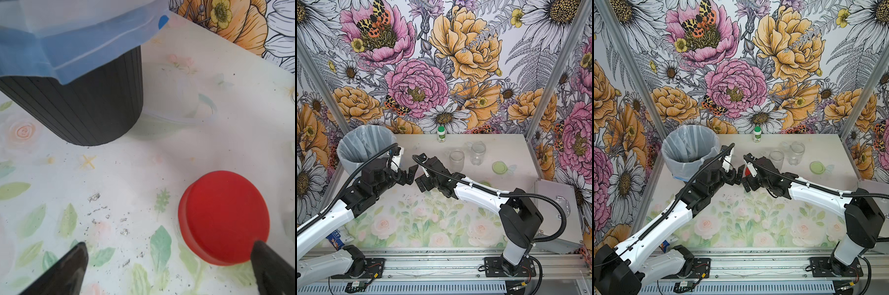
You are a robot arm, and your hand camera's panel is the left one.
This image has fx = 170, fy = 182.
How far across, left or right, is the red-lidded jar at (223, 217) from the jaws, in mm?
Right: 41 millimetres
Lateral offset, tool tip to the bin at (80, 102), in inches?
Left: 4.1 inches
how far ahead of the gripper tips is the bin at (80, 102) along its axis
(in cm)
13.1 centimetres
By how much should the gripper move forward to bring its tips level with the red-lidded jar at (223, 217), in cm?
3.1 centimetres
